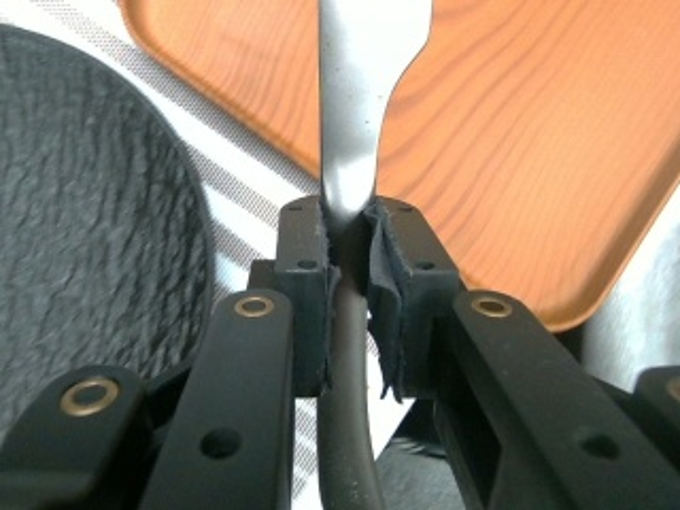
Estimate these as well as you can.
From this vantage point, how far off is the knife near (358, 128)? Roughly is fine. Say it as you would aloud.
ninety-six millimetres
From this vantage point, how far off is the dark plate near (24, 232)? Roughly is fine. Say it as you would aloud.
one hundred ninety-five millimetres
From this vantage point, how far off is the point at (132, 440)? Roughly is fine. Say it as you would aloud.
fifty-five millimetres
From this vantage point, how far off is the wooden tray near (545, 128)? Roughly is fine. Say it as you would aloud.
two hundred thirty-five millimetres
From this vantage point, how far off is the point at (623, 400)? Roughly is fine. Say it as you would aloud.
sixty-five millimetres
